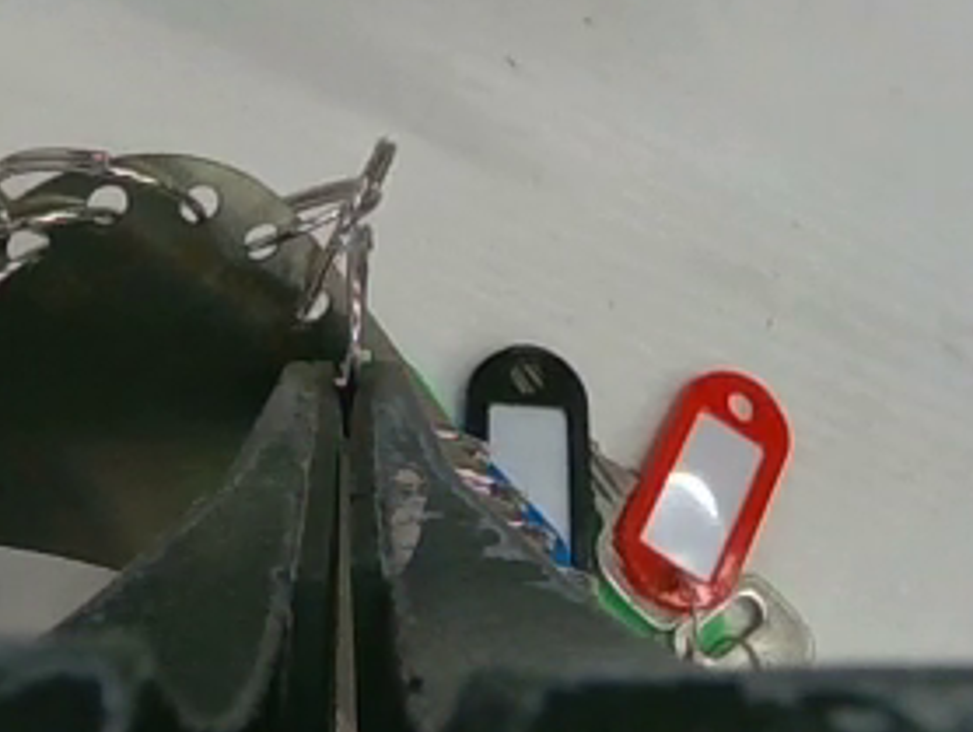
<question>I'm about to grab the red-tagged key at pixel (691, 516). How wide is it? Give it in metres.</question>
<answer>0.023</answer>
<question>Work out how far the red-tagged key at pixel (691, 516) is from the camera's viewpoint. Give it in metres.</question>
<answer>0.239</answer>
